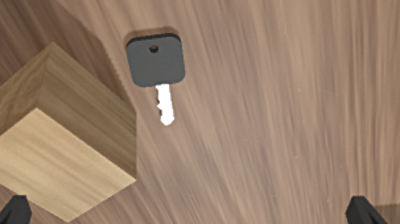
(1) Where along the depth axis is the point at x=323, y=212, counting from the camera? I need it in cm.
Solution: 28.9 cm
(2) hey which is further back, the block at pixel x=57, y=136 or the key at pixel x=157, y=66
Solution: the key
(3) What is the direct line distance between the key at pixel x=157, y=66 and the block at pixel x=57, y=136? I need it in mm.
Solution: 56 mm
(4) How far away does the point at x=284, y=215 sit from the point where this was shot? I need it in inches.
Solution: 11.3 in
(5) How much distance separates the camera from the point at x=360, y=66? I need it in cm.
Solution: 21.8 cm
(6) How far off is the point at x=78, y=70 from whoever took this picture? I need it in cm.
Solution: 19.8 cm
